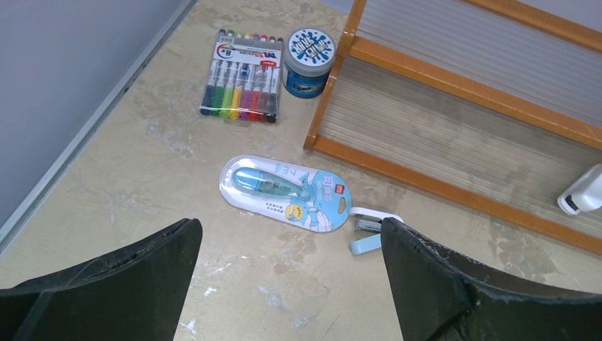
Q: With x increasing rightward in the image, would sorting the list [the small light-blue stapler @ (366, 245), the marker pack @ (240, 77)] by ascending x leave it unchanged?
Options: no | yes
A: no
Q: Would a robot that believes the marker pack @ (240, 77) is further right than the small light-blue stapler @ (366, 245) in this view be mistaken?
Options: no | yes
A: yes
